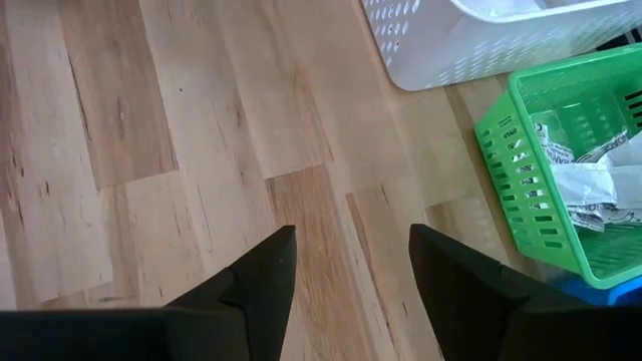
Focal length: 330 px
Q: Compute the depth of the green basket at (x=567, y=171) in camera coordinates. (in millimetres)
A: Approx. 201 mm.
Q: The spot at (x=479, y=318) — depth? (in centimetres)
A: Approx. 6.7 cm.
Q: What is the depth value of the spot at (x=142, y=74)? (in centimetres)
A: Approx. 19.1 cm.
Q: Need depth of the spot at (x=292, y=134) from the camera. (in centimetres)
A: Approx. 19.9 cm.
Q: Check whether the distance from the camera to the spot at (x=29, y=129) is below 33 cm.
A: Yes.
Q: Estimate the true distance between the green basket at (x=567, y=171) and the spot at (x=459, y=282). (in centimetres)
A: Approx. 17.6 cm.
